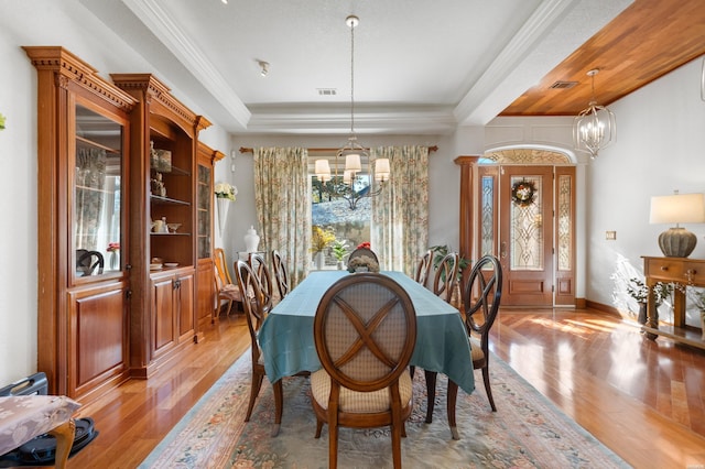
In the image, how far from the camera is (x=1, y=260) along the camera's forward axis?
6.50ft

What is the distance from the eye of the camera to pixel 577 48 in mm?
3336

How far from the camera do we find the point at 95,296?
2514 millimetres

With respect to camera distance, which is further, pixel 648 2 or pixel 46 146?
pixel 648 2

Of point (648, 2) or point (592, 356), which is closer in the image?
point (648, 2)

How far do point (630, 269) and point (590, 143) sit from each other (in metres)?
1.84

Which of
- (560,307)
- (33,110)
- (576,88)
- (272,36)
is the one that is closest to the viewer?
(33,110)

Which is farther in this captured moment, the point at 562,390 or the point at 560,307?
the point at 560,307

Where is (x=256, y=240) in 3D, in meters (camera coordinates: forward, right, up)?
(5.33, -1.45, -0.09)

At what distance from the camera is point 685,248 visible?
3748 mm

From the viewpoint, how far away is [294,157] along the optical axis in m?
5.65

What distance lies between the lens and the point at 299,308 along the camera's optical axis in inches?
81.7

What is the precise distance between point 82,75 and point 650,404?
4.44m

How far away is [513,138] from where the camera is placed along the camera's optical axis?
568cm

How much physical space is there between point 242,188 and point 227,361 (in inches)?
125

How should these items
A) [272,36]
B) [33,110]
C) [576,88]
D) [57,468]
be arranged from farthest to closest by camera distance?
1. [576,88]
2. [272,36]
3. [33,110]
4. [57,468]

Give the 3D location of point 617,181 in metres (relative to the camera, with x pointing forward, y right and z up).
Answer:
(5.08, 3.80, 0.77)

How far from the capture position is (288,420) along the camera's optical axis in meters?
2.26

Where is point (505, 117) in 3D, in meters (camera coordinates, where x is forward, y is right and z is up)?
(5.70, 2.45, 1.89)

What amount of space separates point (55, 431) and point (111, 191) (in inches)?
69.0

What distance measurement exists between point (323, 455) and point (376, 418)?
540 millimetres

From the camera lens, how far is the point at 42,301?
2.18 meters

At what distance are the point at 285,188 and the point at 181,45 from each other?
2646 millimetres
